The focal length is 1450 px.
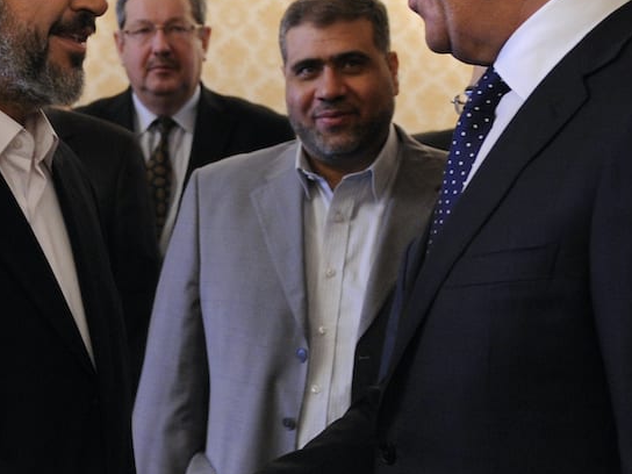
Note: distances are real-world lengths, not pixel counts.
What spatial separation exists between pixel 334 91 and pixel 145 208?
1086mm

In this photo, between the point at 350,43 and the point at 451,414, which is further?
the point at 350,43

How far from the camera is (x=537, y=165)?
65.8 inches

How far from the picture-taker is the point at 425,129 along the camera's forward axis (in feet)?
24.0

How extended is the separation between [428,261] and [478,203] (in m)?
0.10

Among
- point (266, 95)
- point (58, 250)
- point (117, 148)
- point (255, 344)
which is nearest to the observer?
point (58, 250)

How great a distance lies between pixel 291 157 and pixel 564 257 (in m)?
1.76

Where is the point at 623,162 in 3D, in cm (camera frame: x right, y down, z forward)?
(32, -8, 155)

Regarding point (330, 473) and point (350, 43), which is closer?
point (330, 473)

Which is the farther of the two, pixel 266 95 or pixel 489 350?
pixel 266 95

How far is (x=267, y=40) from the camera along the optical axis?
720 cm

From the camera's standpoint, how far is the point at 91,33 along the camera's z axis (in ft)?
7.65

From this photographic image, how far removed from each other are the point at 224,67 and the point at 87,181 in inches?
183

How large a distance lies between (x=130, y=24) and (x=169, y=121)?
1.28 ft

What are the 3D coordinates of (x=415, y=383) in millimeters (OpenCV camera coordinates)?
(118, 175, 1735)

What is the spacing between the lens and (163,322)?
324cm

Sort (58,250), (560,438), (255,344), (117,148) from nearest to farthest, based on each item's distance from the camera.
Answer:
1. (560,438)
2. (58,250)
3. (255,344)
4. (117,148)

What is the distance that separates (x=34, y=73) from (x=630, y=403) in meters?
1.09

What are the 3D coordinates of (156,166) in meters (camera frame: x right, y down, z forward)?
(-0.56, -0.25, 5.10)

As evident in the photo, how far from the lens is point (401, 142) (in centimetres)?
332

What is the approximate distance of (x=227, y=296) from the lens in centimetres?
312

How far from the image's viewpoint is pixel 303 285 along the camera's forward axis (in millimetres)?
3100

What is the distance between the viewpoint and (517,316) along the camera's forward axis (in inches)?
63.4
